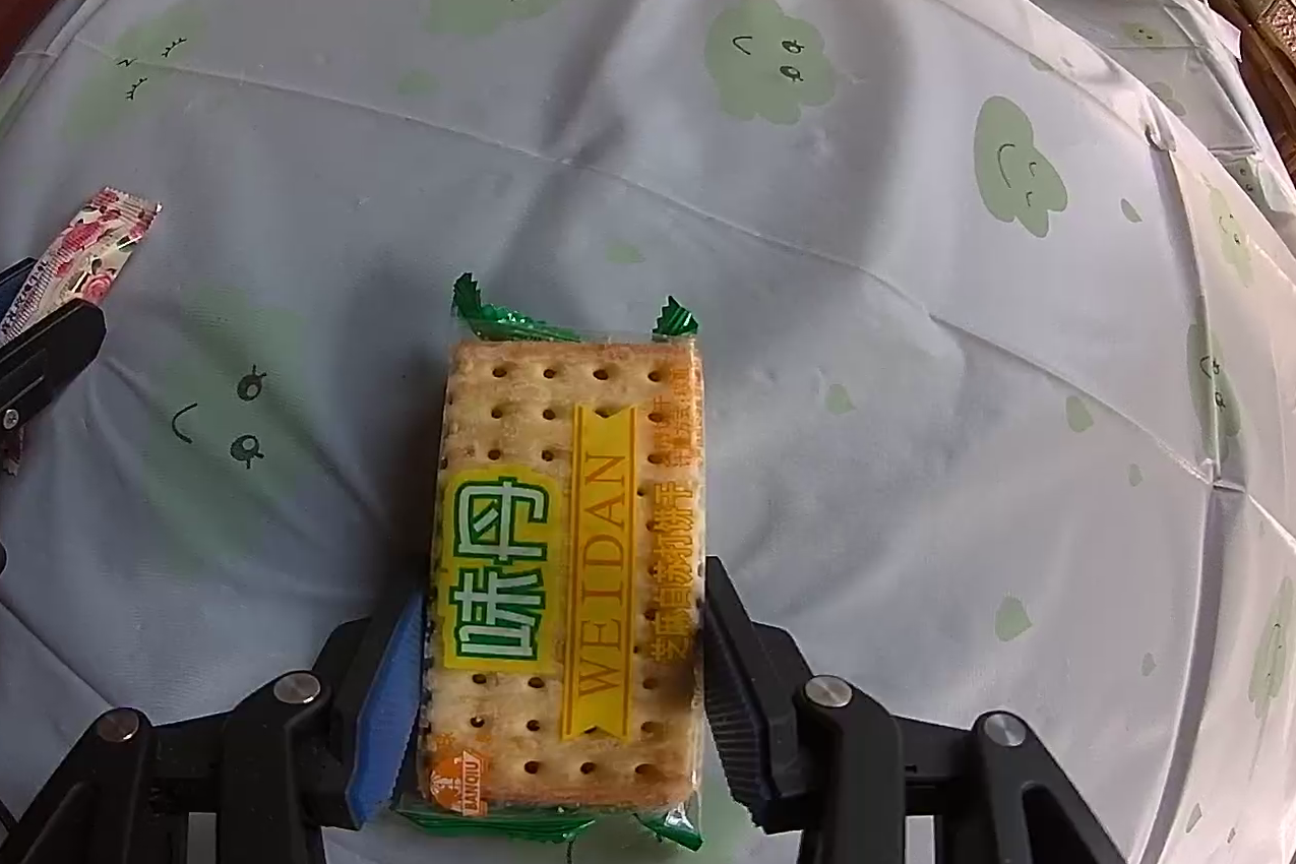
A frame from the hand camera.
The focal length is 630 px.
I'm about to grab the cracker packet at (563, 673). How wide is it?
That'd be about 1.8 inches.

